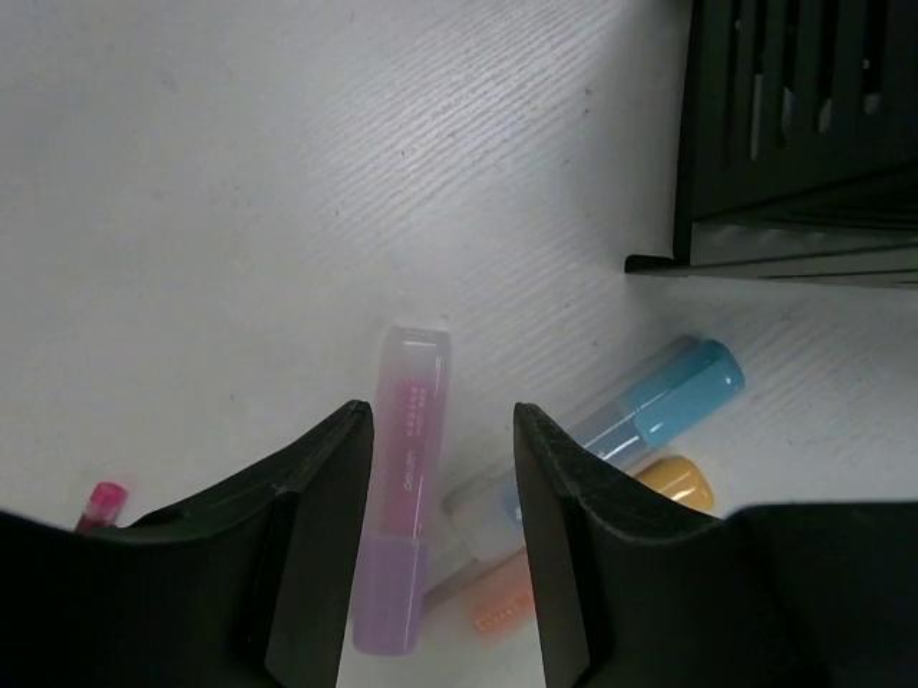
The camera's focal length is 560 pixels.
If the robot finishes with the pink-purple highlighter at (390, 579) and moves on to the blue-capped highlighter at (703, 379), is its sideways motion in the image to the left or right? right
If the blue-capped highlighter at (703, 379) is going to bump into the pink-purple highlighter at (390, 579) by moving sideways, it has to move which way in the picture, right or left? left
